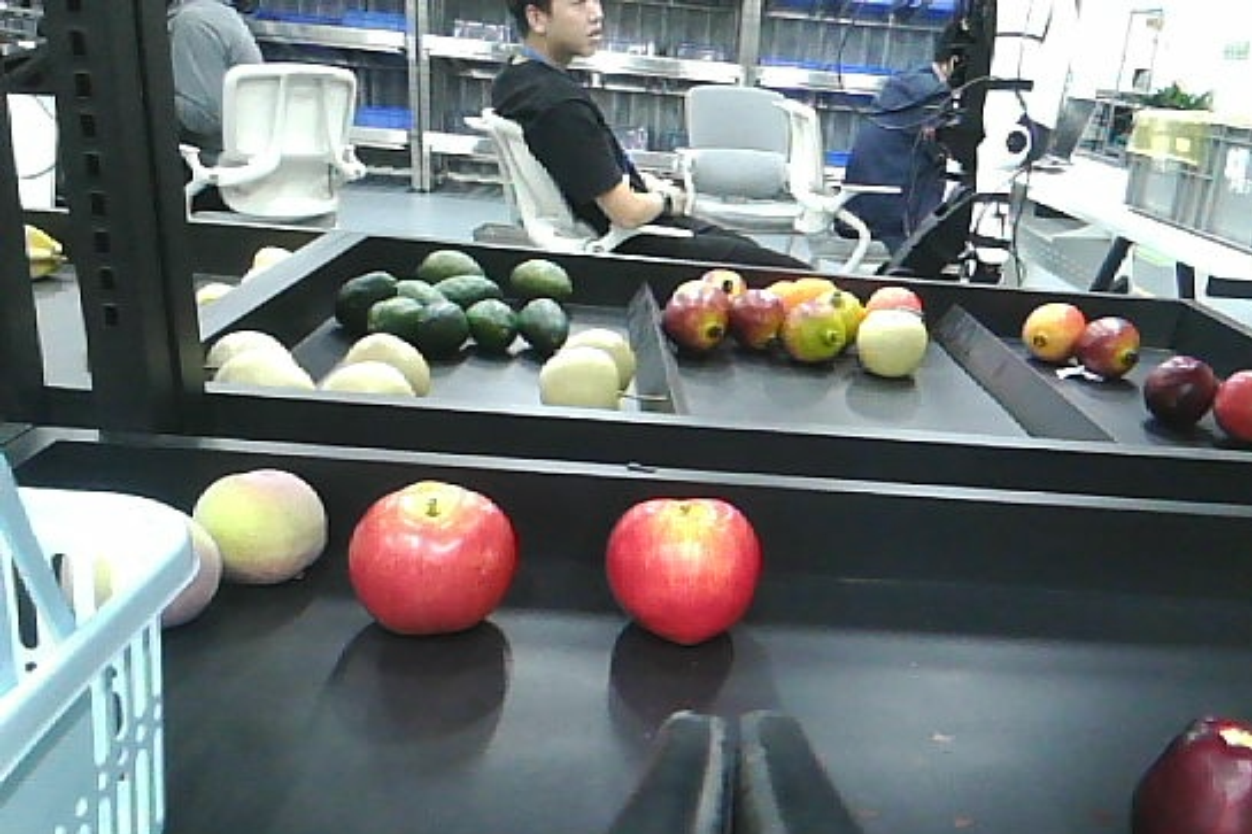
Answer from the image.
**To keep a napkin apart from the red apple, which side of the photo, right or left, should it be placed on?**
Right.

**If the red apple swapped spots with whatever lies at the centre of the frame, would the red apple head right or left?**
Right.

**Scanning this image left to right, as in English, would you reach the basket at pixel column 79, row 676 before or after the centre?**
Before.

